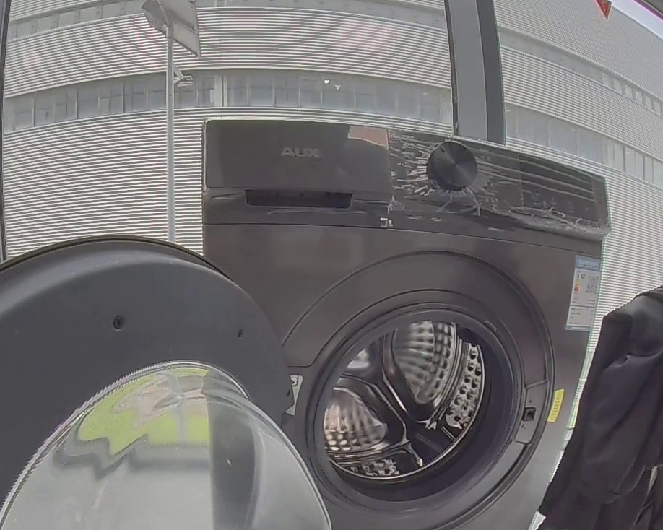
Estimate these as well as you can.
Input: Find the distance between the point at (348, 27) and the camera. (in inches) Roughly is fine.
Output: 44 in
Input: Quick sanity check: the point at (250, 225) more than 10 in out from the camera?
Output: Yes
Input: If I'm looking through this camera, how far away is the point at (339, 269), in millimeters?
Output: 457 mm
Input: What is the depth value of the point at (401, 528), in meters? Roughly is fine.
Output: 0.51 m
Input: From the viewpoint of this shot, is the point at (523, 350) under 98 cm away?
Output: Yes
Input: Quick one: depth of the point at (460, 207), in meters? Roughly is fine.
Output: 0.48 m
